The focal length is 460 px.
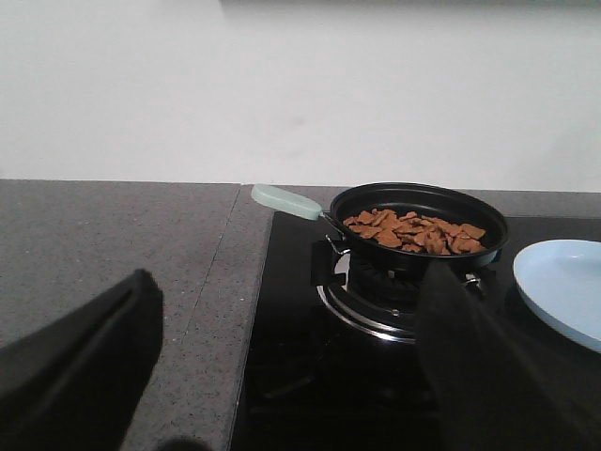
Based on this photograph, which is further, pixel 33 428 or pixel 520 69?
pixel 520 69

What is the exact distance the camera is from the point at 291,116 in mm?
685

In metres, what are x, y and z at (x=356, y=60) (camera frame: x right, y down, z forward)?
(0.077, -0.202, 0.648)

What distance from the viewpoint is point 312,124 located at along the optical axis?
0.69 meters

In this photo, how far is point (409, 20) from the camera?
62.4 centimetres

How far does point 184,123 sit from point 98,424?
64.8 centimetres

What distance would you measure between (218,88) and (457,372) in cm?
62.7

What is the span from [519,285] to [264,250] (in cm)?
27.8

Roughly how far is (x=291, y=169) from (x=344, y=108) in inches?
4.93

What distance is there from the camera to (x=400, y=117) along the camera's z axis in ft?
2.25

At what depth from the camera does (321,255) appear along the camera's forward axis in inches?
17.28

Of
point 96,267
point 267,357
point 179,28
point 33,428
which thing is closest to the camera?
point 33,428

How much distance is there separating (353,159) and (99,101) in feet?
1.27

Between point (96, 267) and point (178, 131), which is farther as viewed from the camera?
point (178, 131)

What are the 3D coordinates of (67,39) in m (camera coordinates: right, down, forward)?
(-0.323, -0.227, 0.640)

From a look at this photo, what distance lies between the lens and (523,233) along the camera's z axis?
0.60 meters

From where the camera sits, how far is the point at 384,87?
66.4 cm

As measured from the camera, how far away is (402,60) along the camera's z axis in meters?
0.65

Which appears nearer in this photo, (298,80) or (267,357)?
(267,357)

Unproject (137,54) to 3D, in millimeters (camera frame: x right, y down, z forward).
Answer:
(-229, -210, 647)

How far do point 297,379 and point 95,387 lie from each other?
1.020ft

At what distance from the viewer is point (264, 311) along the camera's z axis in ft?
1.45

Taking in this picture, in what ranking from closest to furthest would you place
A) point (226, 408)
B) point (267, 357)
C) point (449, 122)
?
point (226, 408) → point (267, 357) → point (449, 122)
